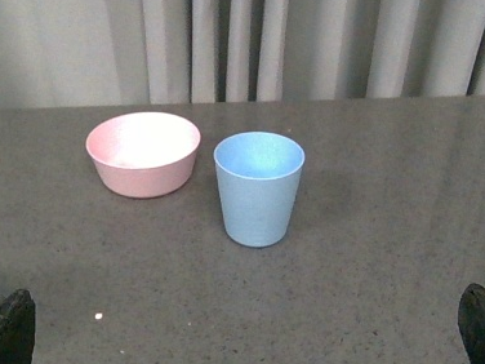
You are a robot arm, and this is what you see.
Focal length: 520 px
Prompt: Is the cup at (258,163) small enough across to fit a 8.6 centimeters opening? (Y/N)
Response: Y

